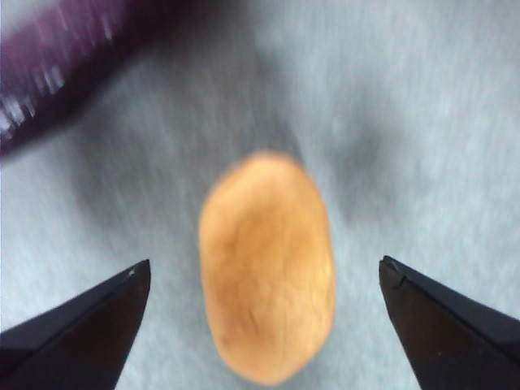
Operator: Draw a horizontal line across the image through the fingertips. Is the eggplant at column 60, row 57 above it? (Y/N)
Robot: Y.
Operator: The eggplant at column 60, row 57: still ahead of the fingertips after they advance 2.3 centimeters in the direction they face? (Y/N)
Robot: Y.
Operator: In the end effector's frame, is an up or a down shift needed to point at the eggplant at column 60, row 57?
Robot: Up.
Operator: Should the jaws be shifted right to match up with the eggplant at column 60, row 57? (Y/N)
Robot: N.
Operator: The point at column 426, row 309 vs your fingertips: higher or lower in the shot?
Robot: Lower.
